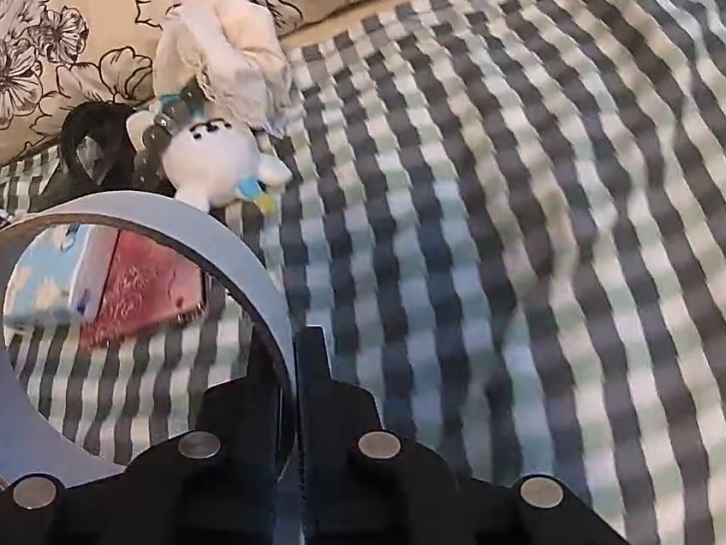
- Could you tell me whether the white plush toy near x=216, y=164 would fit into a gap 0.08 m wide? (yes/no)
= Yes
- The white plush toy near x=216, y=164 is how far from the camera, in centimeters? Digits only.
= 22.0
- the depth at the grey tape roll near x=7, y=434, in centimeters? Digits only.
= 12.6
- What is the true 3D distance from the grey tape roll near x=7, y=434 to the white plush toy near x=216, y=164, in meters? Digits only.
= 0.135
